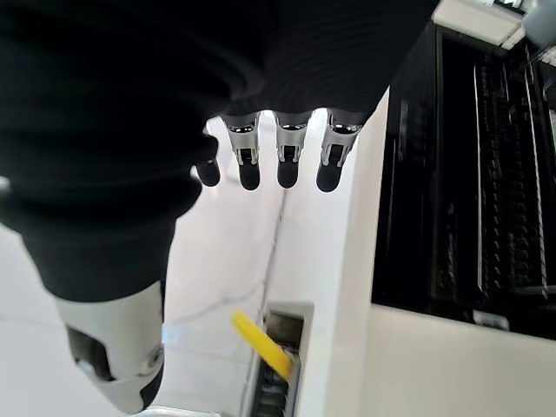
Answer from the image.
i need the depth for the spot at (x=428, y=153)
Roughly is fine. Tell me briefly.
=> It's 16 inches away.
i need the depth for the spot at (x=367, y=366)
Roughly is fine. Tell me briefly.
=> It's 13 inches away.
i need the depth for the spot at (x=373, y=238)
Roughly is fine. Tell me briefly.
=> It's 13 inches away.
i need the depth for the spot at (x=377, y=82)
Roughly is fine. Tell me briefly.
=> It's 3 inches away.
